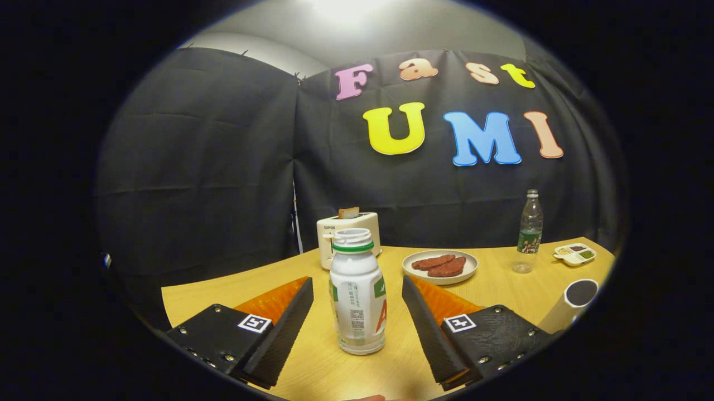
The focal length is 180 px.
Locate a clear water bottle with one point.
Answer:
(529, 233)

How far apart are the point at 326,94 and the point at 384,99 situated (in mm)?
385

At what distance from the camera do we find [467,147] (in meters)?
0.665

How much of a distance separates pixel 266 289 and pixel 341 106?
1060 millimetres

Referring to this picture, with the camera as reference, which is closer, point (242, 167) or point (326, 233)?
point (326, 233)

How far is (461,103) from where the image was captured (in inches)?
25.57

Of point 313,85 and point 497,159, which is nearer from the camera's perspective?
point 497,159

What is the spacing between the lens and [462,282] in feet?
1.064

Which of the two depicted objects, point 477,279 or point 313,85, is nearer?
point 477,279

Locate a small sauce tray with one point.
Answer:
(575,254)

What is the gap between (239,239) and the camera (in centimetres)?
69.1

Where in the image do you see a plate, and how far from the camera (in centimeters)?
(440,266), 38.6 centimeters

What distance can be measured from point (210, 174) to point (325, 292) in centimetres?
70.6

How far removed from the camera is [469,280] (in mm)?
325

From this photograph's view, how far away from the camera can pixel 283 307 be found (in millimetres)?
88

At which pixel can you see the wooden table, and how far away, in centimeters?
(491, 284), 28.4 centimeters

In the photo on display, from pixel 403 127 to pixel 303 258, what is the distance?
2.569 ft

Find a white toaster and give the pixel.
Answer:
(334, 236)

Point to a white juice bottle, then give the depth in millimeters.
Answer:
(357, 295), 136 millimeters

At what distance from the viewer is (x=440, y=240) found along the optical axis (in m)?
0.729

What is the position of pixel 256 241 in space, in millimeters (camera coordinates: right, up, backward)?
(-513, -192, -774)

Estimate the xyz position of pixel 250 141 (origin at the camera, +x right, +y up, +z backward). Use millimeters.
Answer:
(-545, 370, -721)

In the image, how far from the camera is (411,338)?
0.177 m
